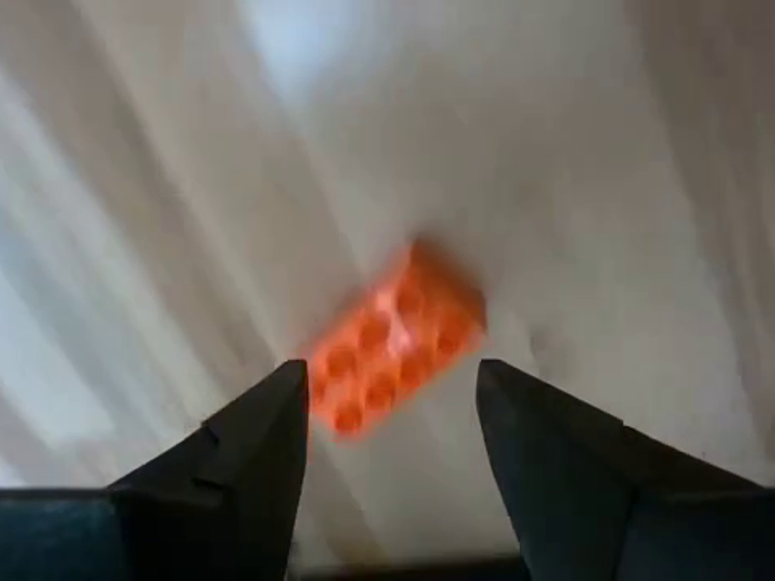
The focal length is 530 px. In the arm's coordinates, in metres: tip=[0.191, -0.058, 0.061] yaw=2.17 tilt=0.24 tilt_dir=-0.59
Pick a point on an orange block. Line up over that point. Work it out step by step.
Orange block: pixel (397, 338)
Going straight down, the gripper lands at: (418, 282)
Gap right in the picture ≈ -0.005 m
Gap up in the picture ≈ -0.018 m
Picture right, in the arm's axes = (cos(yaw), sin(yaw)) = (cos(2.17), sin(2.17)) = (-0.564, 0.826)
Picture up, in the arm's axes = (-sin(yaw), cos(yaw)) = (-0.826, -0.564)
Move = gap right × picture right + gap up × picture up = -0.005 × (-0.564, 0.826) + (-0.018) × (-0.826, -0.564) = (0.018, 0.006) m
Goal = tip + move = (0.191, -0.058) + (0.018, 0.006) = (0.209, -0.052) m
Distance to move = √(0.018² + 0.006²) = 0.019 m
Lined up to begin with (within 0.02 m)? 0.019 < 0.02, so yes
